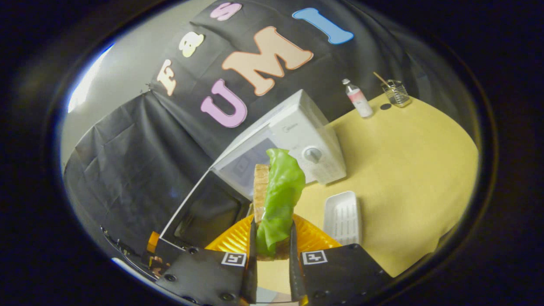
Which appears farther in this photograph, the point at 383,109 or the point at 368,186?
the point at 383,109

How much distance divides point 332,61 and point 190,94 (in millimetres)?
864

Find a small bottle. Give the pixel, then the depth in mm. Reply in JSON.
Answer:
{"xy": [357, 98], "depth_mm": 420}

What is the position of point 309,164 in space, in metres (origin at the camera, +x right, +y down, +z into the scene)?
(0.095, 0.031, 0.342)

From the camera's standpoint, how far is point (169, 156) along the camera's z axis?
790mm

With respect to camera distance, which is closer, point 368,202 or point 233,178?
point 368,202

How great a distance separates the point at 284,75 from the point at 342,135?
0.396m

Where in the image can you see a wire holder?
[396, 93]

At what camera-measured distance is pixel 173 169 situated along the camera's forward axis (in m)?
0.785

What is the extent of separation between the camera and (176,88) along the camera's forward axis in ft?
2.405

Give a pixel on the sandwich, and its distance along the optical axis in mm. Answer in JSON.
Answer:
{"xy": [276, 202], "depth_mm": 102}

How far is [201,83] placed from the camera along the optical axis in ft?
2.203

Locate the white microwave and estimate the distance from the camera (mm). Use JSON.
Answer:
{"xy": [302, 136], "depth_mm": 299}

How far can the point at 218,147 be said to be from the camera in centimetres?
98.3

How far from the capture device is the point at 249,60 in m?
0.525

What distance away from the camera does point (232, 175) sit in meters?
0.511

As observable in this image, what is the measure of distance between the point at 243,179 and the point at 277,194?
1.454ft

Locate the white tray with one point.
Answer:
[343,217]

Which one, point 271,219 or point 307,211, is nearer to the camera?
point 271,219

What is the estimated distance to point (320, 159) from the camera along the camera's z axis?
317 mm

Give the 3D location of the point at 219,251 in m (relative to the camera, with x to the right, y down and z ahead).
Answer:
(-0.031, 0.067, 0.059)

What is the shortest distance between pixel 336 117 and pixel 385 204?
0.541m

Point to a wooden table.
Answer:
[405, 162]
